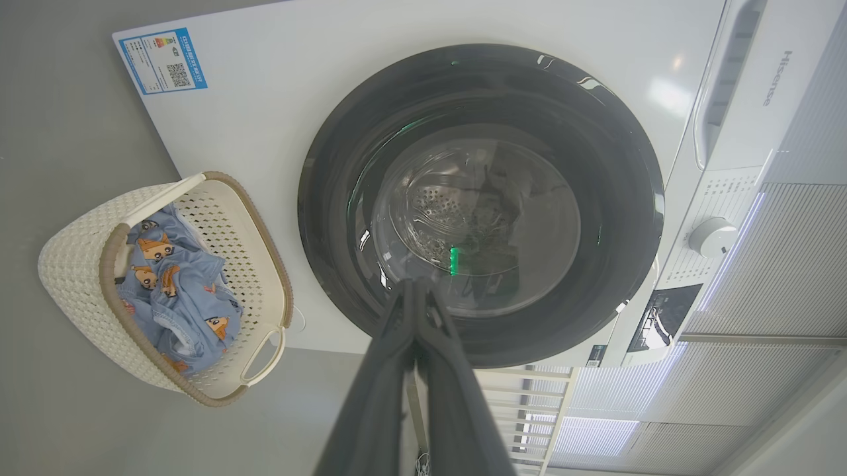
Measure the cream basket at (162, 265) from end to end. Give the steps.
True size ≈ 29.5 cm
Edges: (117, 198), (245, 389)
Apparent size = √((245 - 117)² + (389 - 198)²) = 230 px
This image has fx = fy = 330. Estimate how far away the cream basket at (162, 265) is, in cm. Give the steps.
Distance from the camera = focal length × true size / apparent size = 330 × 29.5 / 230 = 42.3 cm
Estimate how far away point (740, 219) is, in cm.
39.7
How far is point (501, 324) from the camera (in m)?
0.517
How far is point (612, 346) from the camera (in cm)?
55.7
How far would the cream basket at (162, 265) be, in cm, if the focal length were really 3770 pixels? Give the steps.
Distance from the camera = focal length × true size / apparent size = 3770 × 29.5 / 230 = 483.5 cm
